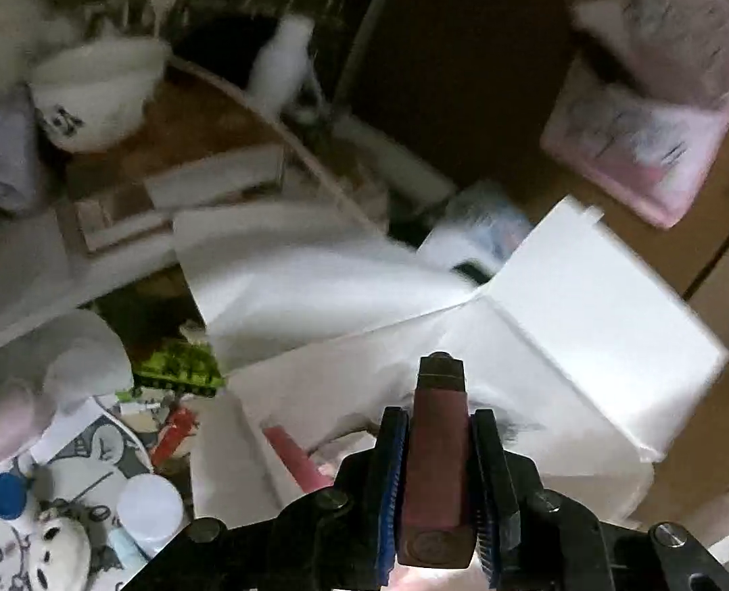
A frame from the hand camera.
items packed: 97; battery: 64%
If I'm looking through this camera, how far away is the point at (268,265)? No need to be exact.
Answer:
~9 in.
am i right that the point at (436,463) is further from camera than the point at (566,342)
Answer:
Nope.
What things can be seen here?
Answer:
A black gripper, a reddish-brown object, an open white box, a white bowl, a pink package, and some green and red pieces.
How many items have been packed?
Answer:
97 items
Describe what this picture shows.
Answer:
A black gripper holds a dark reddish-brown object with a blackish tip above an open white box, with a cluttered surface and a white bowl to the left and a pink package at the upper right.
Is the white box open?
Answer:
Yes, its flaps are open.
